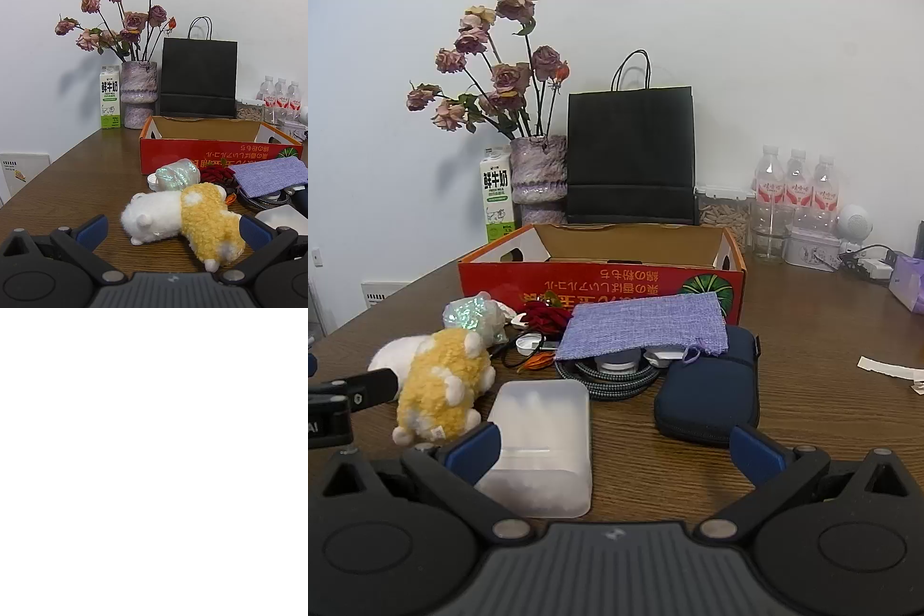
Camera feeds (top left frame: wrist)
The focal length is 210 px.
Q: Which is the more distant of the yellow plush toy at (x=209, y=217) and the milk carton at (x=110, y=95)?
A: The milk carton.
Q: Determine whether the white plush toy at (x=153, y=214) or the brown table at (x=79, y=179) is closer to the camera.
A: The white plush toy.
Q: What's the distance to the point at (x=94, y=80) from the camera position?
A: 81.3 centimetres.
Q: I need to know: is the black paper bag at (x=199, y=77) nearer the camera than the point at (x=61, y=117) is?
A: Yes.
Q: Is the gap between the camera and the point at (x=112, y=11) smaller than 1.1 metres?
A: Yes.
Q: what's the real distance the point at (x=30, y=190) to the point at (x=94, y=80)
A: 60.8 centimetres.
